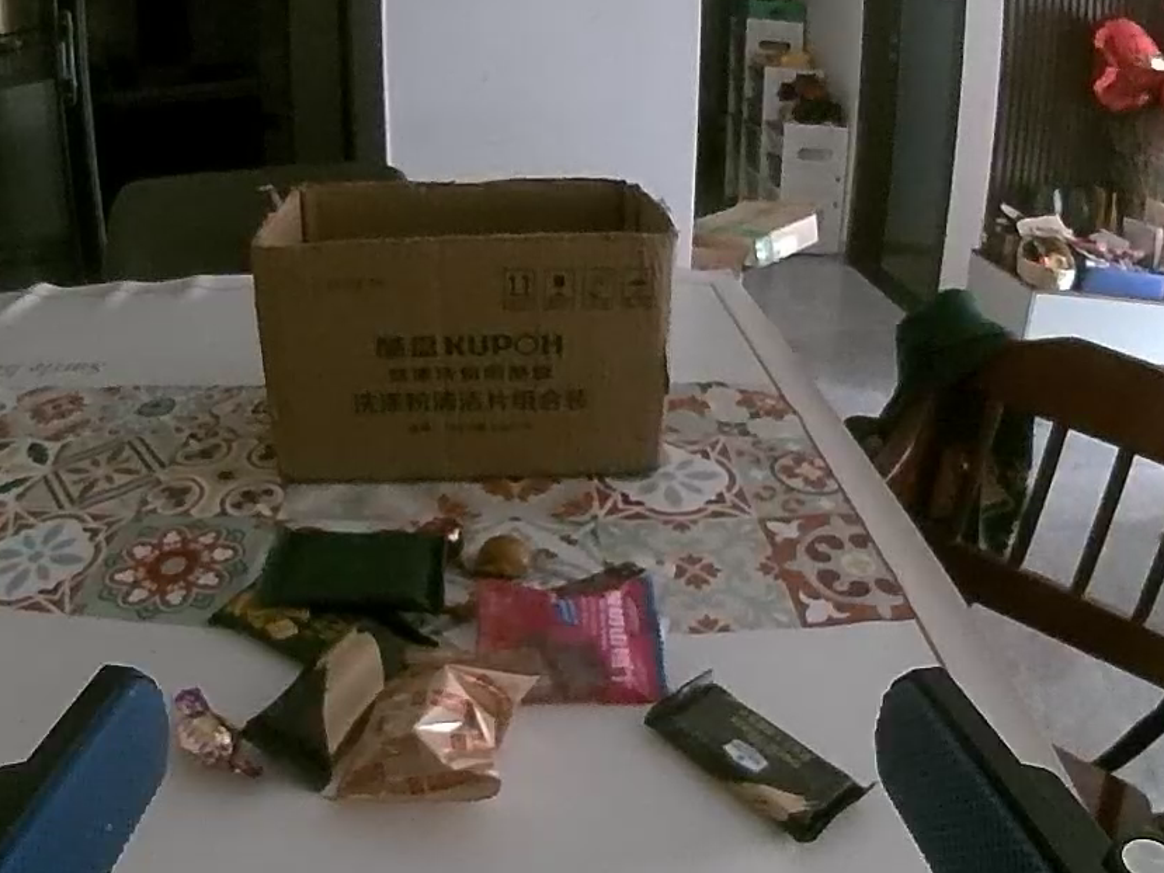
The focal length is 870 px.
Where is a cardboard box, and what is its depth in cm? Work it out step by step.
Position in the image: (462, 327)
Endpoints: (259, 335), (669, 326)
Span in pixels = sqrt((669 - 259)^2 + (335 - 326)^2) = 410 px
Actual span ≈ 22.8 cm
Distance = focal length * actual span / span in pixels = 870 * 22.8 / 410 = 48.4 cm
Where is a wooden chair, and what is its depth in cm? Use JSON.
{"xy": [1147, 403], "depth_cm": 50.1}
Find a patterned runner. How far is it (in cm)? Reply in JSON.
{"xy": [62, 489], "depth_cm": 50.6}
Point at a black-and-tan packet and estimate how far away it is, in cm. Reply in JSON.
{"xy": [322, 699], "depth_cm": 33.1}
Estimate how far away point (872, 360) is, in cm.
264.8
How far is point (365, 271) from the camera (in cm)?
45.2
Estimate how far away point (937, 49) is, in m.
2.737
